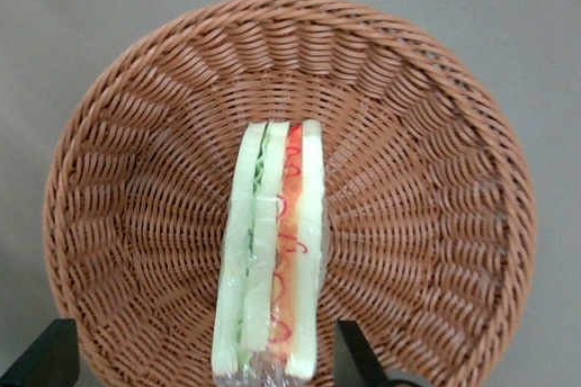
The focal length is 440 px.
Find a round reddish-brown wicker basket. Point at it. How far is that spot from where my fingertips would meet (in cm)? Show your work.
Where the fingertips would meet: pixel (209, 326), depth ≈ 16.3 cm
Round reddish-brown wicker basket: pixel (430, 192), depth ≈ 28.9 cm
Ahead = object depth − fingertip depth = 28.9 − 16.3 = 12.6 cm
Right of the fingertips ≈ 13.8 cm
Down from the fingertips ≈ -4.8 cm
Total distance = √(ahead² + right² + down²) = √(12.6² + 13.8² + (-4.8)²) = 19.3 cm
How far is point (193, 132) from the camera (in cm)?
29.5
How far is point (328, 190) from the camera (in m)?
0.289
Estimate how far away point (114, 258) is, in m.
0.311
